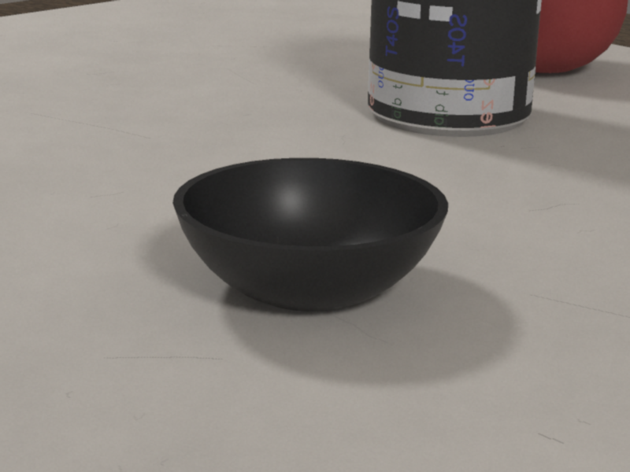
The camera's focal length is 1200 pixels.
Which has the lower depth value, the spot at 210,250 or the bowl near 309,219?
spot at 210,250
I'm wondering how far the bowl near 309,219 is from the spot at 272,300. Measure in centimeters.
5.7
Estimate the distance from the camera to the spot at 353,188. Measure in centimeters.
38.8
Need depth of the spot at 272,300 from the camera. Measure in centimeters.
33.8
